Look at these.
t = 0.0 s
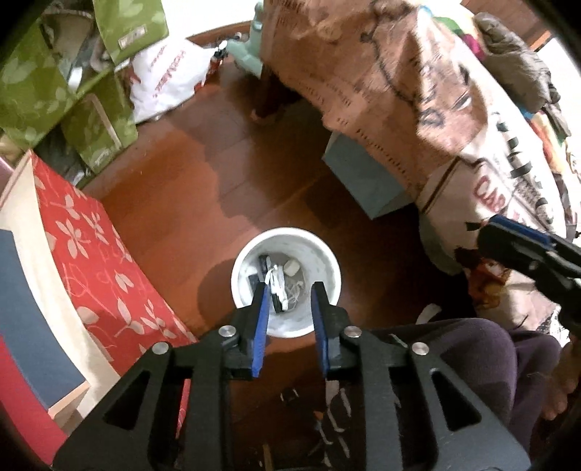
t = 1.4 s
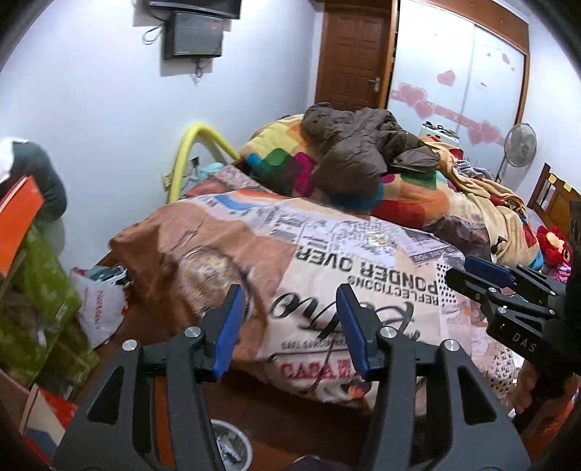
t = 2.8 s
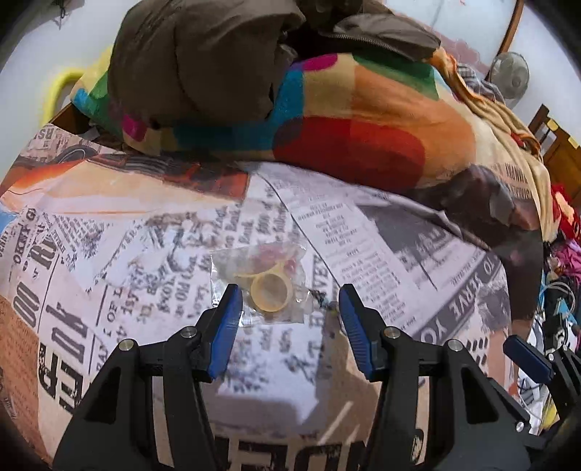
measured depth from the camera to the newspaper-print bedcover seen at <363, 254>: 152 millimeters.
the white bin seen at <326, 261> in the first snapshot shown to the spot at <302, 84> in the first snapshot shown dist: 336 millimeters.
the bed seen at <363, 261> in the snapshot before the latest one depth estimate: 461 millimeters.
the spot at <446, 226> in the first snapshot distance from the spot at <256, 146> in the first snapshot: 530 millimeters.
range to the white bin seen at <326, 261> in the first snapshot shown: 393 millimeters.
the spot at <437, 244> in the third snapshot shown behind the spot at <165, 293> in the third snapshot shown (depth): 53 millimeters.
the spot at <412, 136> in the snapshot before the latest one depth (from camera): 693 millimeters.
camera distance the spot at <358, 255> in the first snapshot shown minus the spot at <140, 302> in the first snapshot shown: 269 millimeters.
